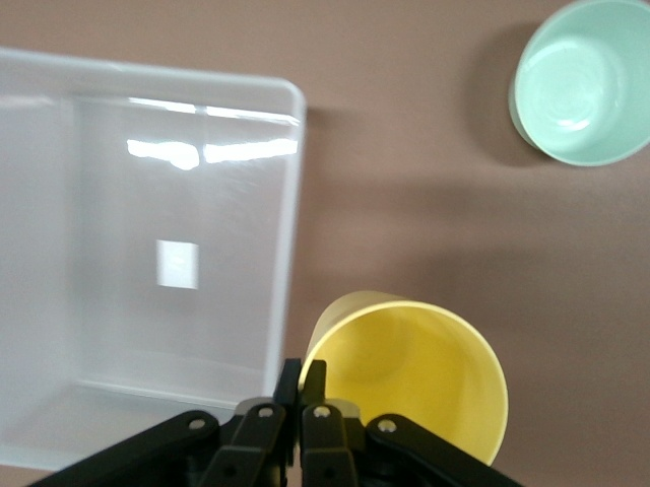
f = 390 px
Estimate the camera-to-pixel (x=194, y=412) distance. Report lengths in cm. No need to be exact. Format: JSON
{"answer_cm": 11}
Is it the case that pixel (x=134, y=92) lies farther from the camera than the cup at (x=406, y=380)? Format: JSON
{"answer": true}
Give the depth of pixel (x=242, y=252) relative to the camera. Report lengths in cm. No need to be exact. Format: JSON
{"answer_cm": 38}
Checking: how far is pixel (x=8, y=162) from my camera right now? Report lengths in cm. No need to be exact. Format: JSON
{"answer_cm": 31}
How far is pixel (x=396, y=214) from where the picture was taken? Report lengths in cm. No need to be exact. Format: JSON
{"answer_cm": 36}
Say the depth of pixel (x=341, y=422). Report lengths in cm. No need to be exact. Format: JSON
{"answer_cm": 11}
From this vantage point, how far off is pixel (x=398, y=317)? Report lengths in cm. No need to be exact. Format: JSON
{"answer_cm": 22}
